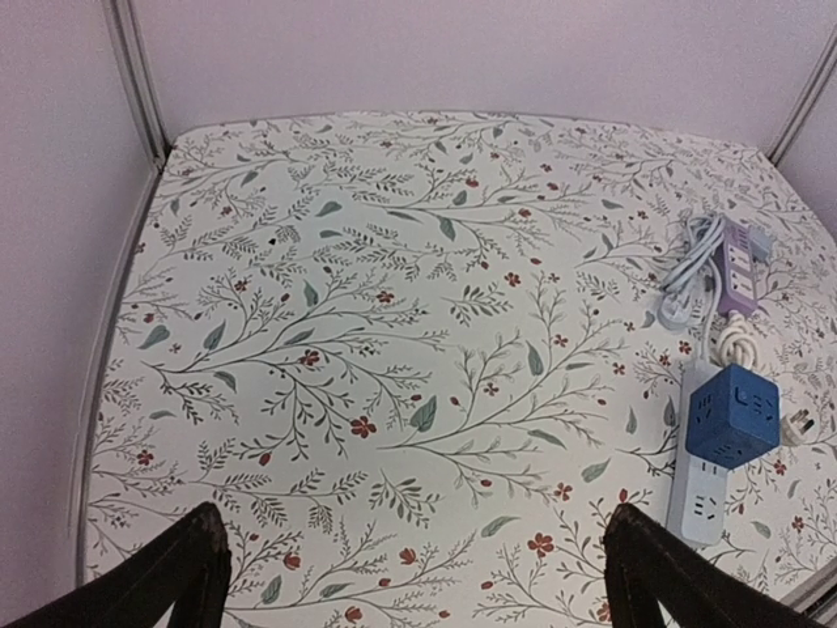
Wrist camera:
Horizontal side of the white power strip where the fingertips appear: left
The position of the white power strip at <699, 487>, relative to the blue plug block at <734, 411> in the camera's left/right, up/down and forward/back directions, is 8 mm to the left, 68 mm down and 23 mm forward.
